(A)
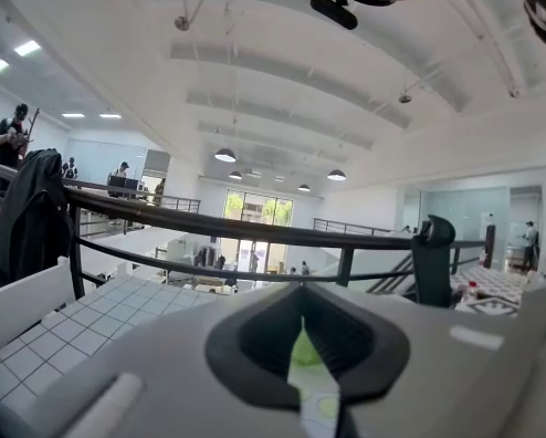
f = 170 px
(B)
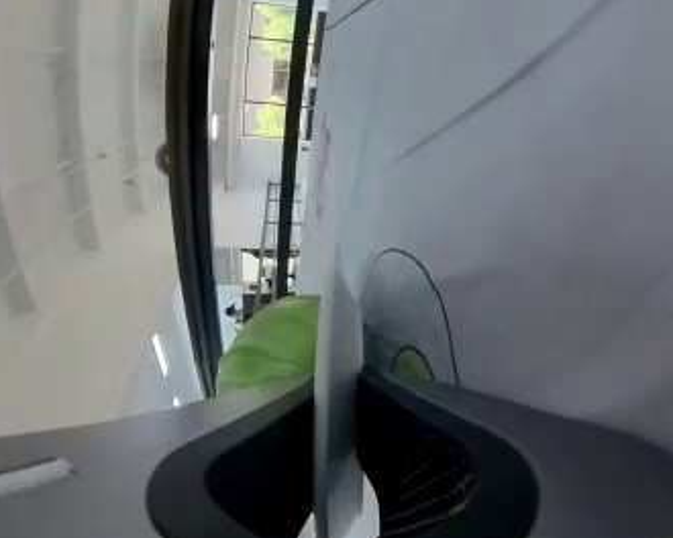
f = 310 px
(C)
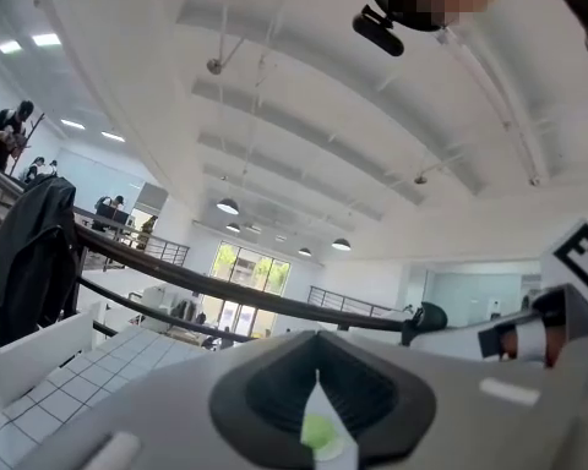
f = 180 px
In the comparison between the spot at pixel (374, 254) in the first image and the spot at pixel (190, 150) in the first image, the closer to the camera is the spot at pixel (374, 254) in the first image.
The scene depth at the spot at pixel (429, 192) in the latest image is 11.7ft.
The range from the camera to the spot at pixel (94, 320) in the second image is 10.6ft.
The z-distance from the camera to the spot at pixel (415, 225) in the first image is 13.3ft.
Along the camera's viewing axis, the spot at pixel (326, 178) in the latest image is 14.8ft out.
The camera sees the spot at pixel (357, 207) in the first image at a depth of 16.3ft.
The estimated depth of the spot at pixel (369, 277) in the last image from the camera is 16.8ft.
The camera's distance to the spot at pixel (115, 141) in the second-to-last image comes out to 12.7ft.
